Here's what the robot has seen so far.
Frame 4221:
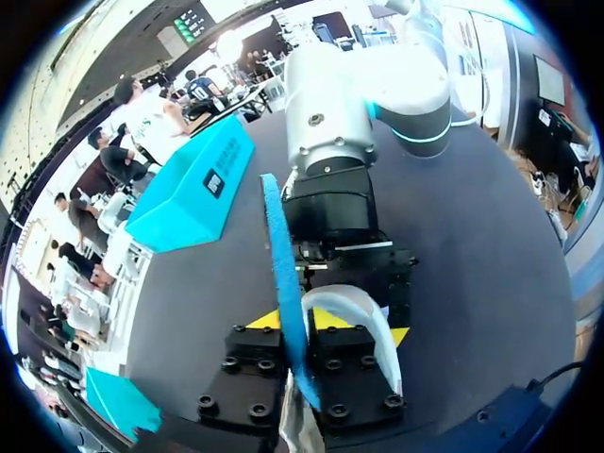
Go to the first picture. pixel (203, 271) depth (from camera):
14.4 inches.
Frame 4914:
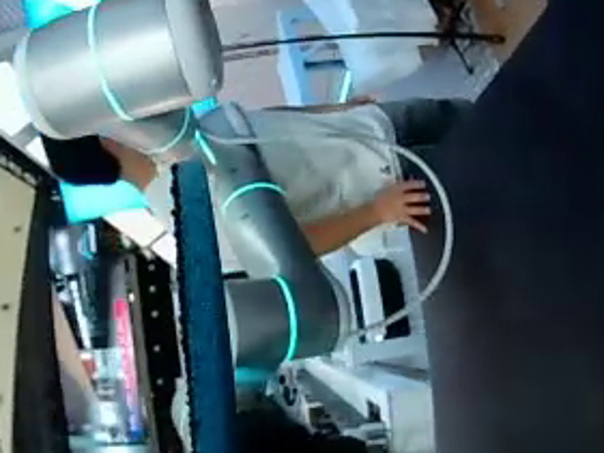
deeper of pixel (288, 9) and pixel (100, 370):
Pixel (100, 370).
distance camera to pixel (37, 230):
229.7 inches.
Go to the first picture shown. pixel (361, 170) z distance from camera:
5.9 inches.
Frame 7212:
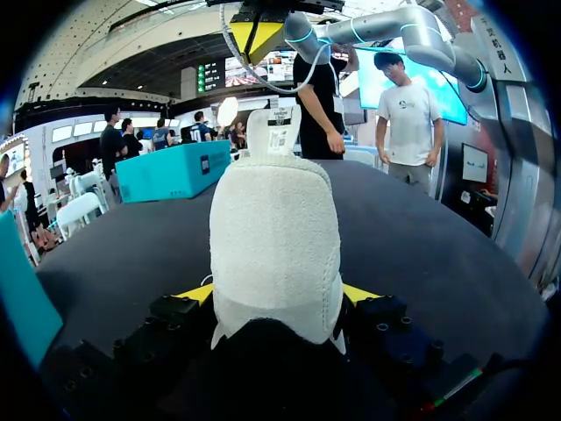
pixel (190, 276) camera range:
7.0 inches.
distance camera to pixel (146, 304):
5.2 inches.
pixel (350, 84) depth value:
177.7 inches.
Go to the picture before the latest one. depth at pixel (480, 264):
28.5 inches.
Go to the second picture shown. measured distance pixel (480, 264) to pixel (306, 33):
80.2 inches.
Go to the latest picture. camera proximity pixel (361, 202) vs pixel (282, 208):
Pixel (282, 208).
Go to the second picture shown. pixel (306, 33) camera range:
94.2 inches.
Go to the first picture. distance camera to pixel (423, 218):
9.7 inches.
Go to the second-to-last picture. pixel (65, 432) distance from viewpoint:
210.8 inches.
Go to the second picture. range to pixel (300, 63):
99.6 inches.
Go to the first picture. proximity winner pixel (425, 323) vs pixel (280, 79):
Pixel (425, 323).
